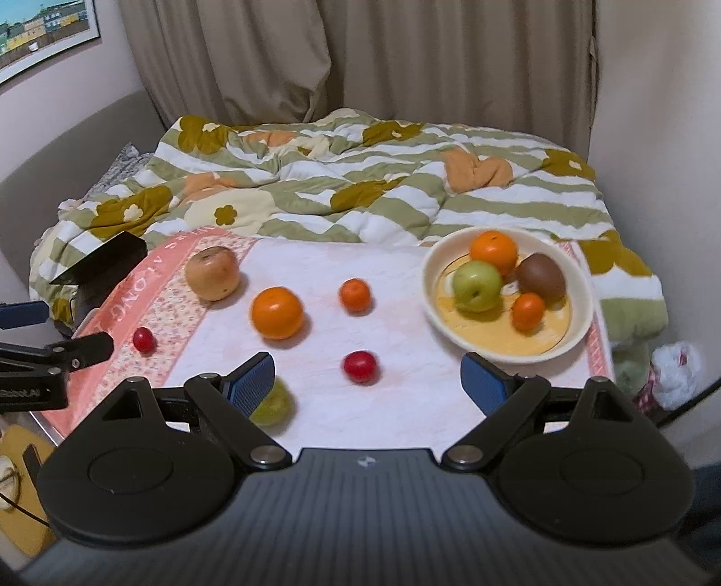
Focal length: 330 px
### Is the surface at 498,217 nearer than 160 centimeters to the camera or not?
A. No
B. Yes
B

### From the camera's viewpoint, is the surface at 235,273 closer in than the surface at 198,211?
A. No
B. Yes
B

### Can you tell how far the surface at 474,439 is from the camera?
A. 3.0 centimeters
B. 6.3 centimeters
B

### What's the depth to the surface at 483,261?
A. 37.1 centimeters
B. 21.7 centimeters
A

### Report the depth value at the surface at 641,155.
A. 40.5 centimeters
B. 71.9 centimeters
B

### Estimate the real-world distance between the surface at 474,439 and the surface at 498,217.
A. 152.0 centimeters
B. 81.9 centimeters
B

